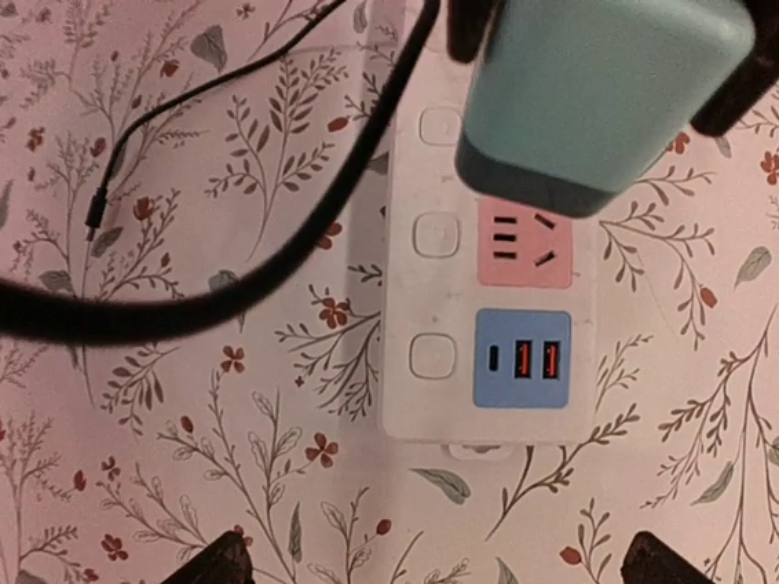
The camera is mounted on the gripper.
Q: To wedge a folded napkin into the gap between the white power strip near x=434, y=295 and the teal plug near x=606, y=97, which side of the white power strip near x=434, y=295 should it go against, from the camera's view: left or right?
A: Right
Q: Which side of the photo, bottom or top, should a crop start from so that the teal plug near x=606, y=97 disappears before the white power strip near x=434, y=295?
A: Top
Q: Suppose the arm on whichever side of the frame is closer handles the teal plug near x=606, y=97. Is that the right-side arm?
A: Yes
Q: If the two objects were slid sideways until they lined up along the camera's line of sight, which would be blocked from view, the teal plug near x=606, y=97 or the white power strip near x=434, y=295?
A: The white power strip
